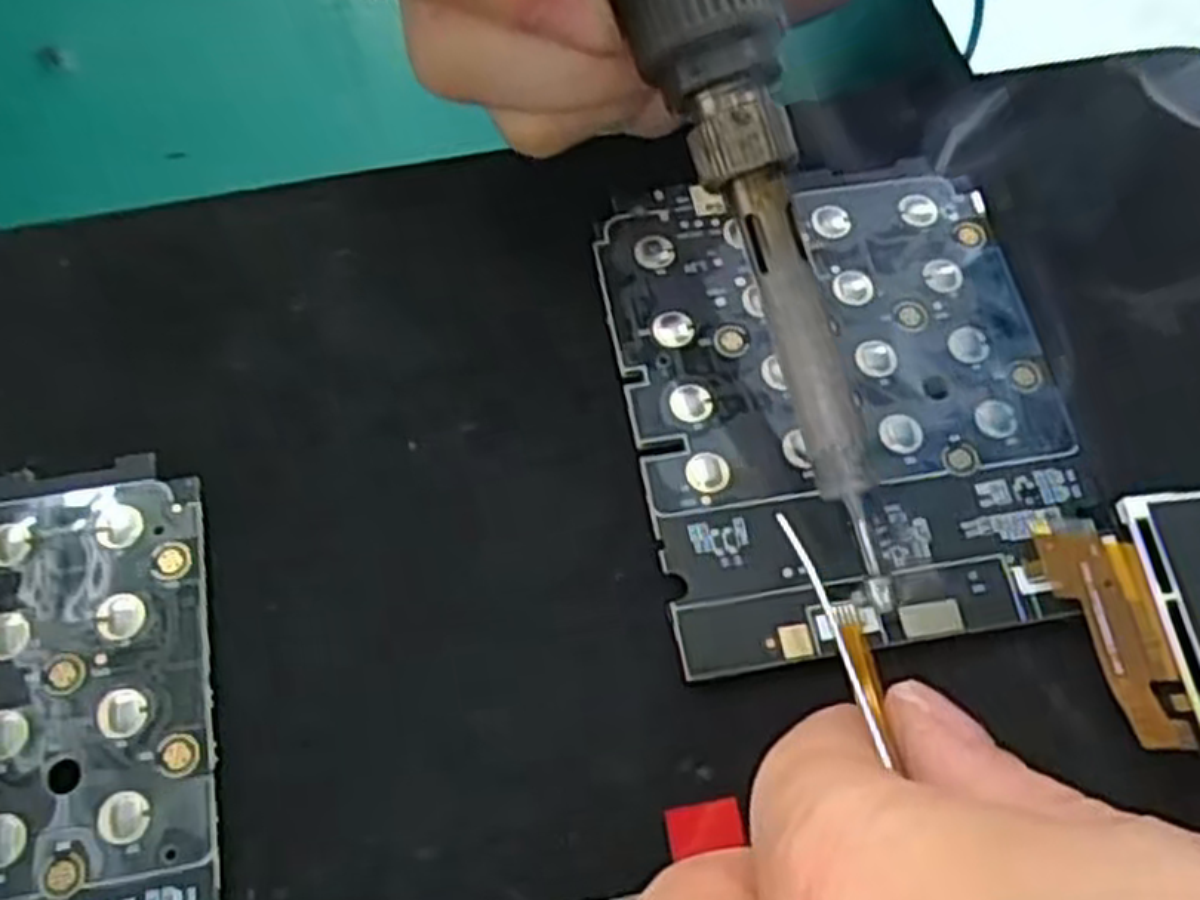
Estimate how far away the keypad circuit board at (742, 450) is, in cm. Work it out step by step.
Opposite edges: (810, 177), (901, 645)
Real size: about 6.9 cm
Apparent size = sqrt((901 - 810)^2 + (645 - 177)^2) = 477 px
Focal length: about 1090 px
Depth = focal length * real size / apparent size = 1090 * 6.9 / 477 = 15.8 cm
